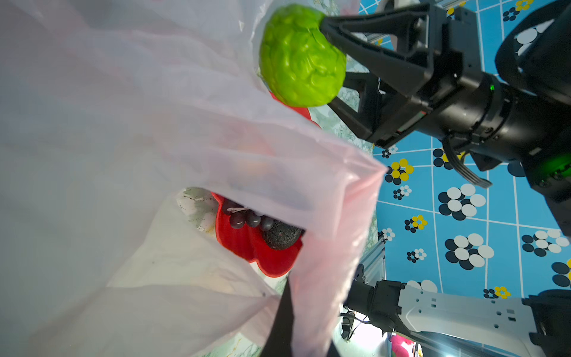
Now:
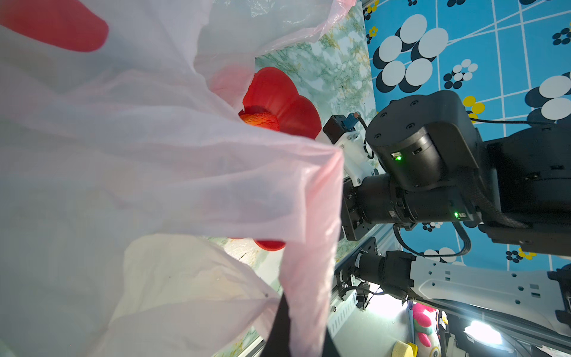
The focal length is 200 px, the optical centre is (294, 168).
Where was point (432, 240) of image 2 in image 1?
[415, 272]
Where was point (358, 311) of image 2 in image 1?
[343, 341]
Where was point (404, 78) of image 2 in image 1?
hidden
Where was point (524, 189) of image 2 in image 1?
moved
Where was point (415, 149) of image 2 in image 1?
moved
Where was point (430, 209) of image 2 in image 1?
moved
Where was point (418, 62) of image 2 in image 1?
hidden
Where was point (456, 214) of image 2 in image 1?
moved
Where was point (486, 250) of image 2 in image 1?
[465, 286]
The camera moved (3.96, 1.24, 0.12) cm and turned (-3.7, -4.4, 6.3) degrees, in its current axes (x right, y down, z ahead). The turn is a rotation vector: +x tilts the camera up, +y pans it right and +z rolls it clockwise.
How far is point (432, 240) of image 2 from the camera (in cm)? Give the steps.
Same point in image 1: (415, 272)
Lens distortion: small, but non-square pixels can throw off triangulation
Depth: about 70.1 cm
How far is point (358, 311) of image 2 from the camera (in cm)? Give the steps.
Same point in image 1: (343, 341)
Lens distortion: small, but non-square pixels can throw off triangulation
Depth: about 52.7 cm
